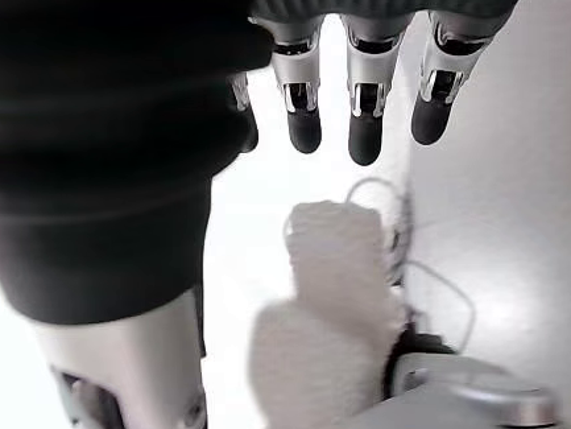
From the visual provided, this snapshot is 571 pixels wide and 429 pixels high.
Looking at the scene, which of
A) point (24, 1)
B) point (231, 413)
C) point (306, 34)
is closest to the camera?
point (24, 1)

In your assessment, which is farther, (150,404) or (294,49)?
(294,49)

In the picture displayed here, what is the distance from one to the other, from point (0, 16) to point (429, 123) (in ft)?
0.521

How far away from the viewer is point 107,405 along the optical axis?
74 mm

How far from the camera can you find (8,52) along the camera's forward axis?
0.048m

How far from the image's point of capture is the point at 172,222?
0.067 meters

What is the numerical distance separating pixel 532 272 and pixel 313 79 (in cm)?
48.6

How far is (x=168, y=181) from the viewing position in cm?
6.1

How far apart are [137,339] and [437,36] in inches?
4.89

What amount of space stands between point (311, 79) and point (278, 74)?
14mm

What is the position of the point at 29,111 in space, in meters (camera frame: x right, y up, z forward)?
(-0.030, 0.012, 0.052)

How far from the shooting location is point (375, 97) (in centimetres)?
17.1

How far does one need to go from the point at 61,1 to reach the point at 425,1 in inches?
2.80

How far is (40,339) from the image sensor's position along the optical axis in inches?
2.77

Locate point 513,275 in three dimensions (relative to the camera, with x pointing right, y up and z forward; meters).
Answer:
(0.311, -0.082, 0.513)

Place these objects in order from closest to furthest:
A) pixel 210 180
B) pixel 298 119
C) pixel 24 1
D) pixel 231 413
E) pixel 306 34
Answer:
pixel 24 1, pixel 210 180, pixel 306 34, pixel 298 119, pixel 231 413

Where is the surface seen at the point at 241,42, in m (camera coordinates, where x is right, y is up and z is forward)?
(-0.006, 0.026, 0.065)

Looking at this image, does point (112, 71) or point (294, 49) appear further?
point (294, 49)

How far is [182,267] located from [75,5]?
0.041 metres

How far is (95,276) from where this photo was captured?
0.207 feet

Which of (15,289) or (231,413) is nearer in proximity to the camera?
(15,289)

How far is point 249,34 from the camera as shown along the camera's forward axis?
0.217ft

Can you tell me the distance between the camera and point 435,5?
0.293 feet
